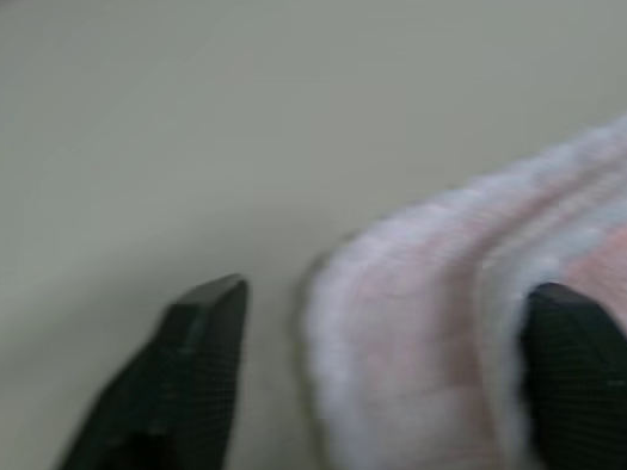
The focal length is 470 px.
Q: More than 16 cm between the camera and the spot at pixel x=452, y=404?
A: no
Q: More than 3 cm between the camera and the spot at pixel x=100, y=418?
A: yes
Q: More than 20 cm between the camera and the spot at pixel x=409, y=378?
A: no
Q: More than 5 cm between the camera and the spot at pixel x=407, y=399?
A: yes
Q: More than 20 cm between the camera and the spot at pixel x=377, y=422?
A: no
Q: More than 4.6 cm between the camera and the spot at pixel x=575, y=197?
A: yes
